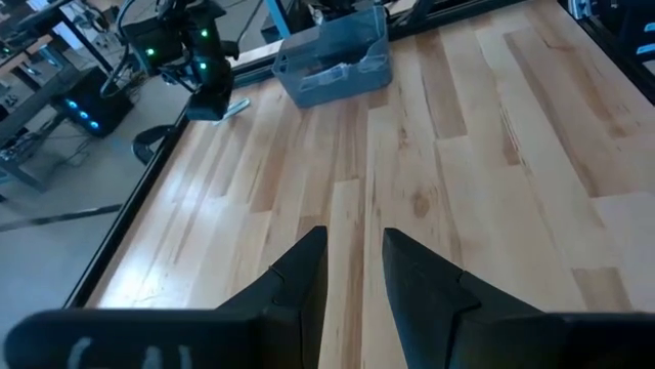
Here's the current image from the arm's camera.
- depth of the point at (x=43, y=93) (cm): 317
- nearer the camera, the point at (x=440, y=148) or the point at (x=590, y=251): point at (x=590, y=251)
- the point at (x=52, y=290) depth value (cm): 205
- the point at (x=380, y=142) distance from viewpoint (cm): 47
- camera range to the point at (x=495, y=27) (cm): 56
